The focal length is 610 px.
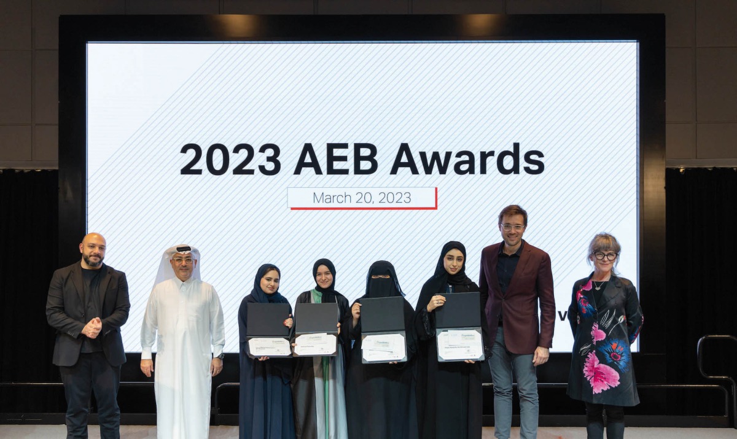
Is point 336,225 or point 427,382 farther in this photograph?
point 336,225

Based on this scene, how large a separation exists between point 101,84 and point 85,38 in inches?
17.3

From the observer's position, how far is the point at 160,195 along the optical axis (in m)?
5.35

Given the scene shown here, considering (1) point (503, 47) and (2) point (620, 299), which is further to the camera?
(1) point (503, 47)

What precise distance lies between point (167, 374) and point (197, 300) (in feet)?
1.73

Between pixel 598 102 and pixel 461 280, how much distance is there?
8.41 feet

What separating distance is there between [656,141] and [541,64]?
121 centimetres

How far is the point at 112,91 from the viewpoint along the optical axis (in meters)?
5.42

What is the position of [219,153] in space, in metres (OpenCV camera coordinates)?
(-1.32, -0.59, 5.38)

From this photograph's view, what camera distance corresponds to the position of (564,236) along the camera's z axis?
5.29 m

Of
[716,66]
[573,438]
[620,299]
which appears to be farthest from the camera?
[716,66]

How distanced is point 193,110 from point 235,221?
1.06 meters

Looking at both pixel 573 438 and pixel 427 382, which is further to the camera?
pixel 573 438

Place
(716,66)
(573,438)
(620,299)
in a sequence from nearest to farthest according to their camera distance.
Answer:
(620,299) → (573,438) → (716,66)

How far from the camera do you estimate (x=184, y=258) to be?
4.05 meters

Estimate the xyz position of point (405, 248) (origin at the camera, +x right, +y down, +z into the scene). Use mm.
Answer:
(322, 254, 5328)

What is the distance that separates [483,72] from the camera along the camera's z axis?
540 cm

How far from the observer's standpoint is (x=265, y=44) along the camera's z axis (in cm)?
544

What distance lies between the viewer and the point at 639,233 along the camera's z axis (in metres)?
5.27

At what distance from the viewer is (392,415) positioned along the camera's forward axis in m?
3.79

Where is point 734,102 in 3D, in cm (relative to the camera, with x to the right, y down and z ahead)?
(362, -116, 600)

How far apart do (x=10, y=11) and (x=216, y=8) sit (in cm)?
211

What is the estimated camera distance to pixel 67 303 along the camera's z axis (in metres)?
4.12
